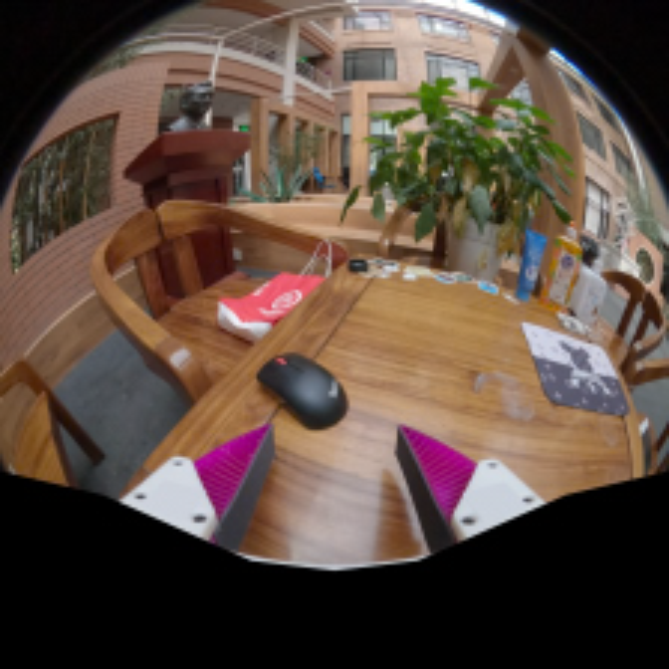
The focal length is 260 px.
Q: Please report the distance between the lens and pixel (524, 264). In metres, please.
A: 0.45 metres
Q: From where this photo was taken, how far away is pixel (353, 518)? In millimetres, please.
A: 157 millimetres
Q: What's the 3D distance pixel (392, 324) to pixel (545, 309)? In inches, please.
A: 16 inches
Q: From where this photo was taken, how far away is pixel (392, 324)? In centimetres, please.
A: 37 centimetres
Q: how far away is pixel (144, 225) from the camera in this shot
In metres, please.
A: 0.60 metres
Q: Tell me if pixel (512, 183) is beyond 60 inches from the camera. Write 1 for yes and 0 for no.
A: 0
